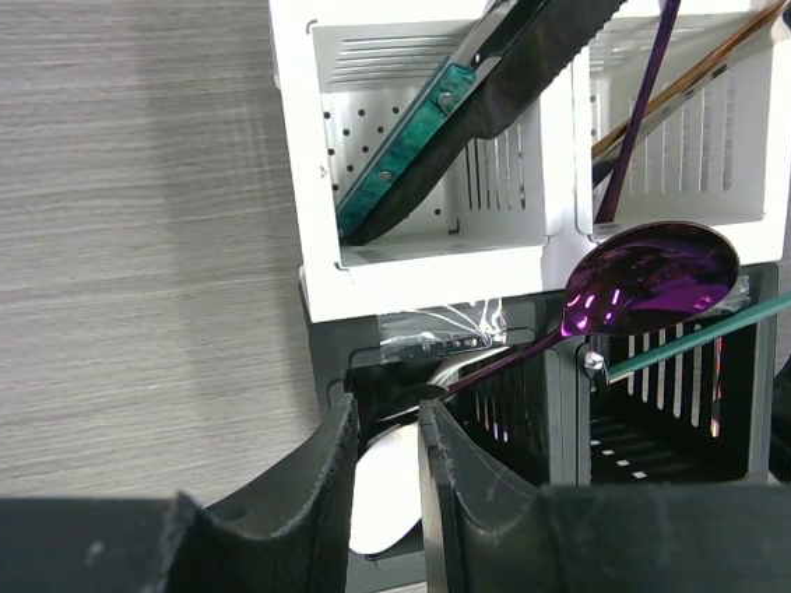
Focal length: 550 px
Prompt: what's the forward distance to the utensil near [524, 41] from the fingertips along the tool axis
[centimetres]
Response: 10.6

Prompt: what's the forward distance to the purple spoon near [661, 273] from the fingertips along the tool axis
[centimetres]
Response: 3.8

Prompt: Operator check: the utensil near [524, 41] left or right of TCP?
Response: right

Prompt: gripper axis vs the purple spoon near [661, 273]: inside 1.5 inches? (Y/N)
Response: N

